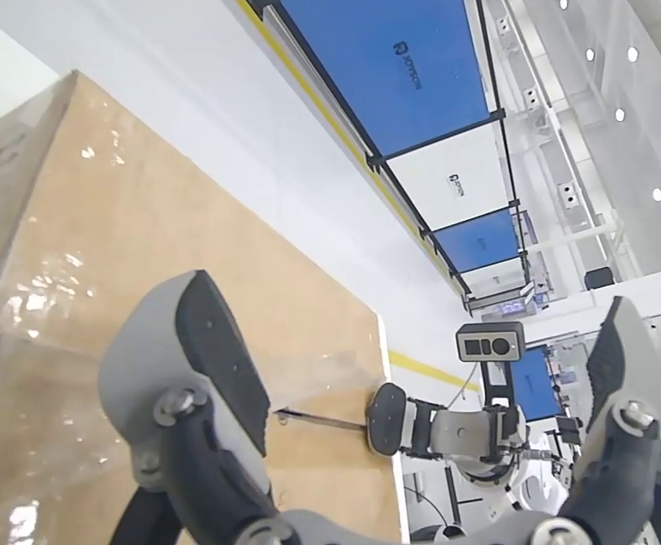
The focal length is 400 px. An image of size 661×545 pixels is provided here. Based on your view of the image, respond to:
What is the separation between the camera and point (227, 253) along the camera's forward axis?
0.234 metres

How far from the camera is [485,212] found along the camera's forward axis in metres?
3.865

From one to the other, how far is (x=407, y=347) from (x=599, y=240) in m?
4.468

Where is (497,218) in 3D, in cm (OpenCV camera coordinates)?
(171.1, -56.3, 392.5)

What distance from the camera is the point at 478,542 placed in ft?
0.185

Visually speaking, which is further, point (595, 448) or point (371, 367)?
point (371, 367)

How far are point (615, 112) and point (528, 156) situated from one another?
1535 millimetres

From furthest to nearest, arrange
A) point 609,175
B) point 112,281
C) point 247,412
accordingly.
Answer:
point 609,175
point 112,281
point 247,412

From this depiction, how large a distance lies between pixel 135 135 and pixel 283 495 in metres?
0.187

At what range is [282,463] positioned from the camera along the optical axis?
216mm

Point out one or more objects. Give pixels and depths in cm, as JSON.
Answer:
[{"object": "box", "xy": [79, 311], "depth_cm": 15.3}]

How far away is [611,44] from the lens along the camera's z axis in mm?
5049

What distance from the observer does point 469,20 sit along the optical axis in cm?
220.9

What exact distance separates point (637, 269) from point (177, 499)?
6949 millimetres

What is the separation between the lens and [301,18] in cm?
226.2

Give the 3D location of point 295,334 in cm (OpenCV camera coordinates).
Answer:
(-2.2, 4.1, 27.1)

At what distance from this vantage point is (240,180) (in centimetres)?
169.5

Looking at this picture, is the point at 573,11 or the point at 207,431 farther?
the point at 573,11
